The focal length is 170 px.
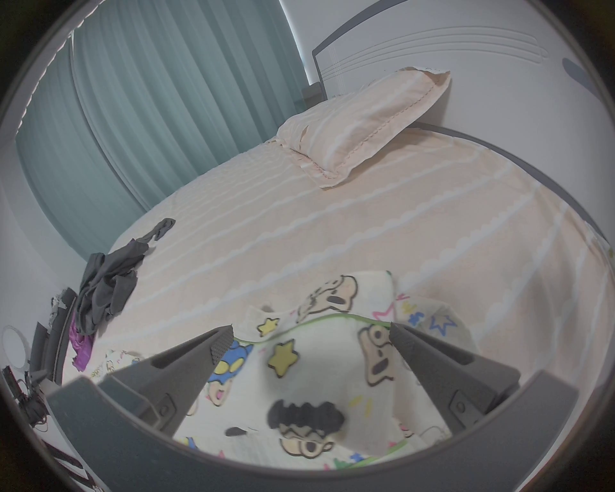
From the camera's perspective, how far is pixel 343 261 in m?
0.18

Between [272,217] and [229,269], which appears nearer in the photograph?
[229,269]

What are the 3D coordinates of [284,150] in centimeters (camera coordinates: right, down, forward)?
(-7.9, -34.2, 54.3)

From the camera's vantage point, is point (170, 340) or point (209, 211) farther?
point (209, 211)

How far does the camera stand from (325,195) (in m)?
0.28

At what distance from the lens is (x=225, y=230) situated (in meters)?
0.30

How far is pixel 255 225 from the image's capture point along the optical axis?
28.0 cm

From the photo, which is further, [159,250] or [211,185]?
[211,185]

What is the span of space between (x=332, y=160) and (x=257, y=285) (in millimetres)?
270

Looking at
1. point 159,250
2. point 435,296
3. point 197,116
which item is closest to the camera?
point 435,296

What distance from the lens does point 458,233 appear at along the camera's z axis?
0.16 m

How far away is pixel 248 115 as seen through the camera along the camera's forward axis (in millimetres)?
1026

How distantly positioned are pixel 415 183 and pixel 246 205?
33.3 cm

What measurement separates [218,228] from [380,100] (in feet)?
1.46

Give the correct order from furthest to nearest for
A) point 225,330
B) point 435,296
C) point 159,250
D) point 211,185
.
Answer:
1. point 211,185
2. point 159,250
3. point 435,296
4. point 225,330

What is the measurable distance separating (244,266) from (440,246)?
246 mm

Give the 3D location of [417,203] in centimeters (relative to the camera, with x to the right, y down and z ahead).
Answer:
(15.8, -6.2, 20.9)

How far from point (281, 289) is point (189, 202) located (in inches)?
24.60

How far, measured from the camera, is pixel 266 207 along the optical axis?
1.019 feet

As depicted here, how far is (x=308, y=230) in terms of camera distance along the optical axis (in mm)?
232

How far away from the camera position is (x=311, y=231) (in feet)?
0.75

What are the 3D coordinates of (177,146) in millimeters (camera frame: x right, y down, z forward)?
(-1024, -784, 974)

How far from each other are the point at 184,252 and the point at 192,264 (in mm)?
68
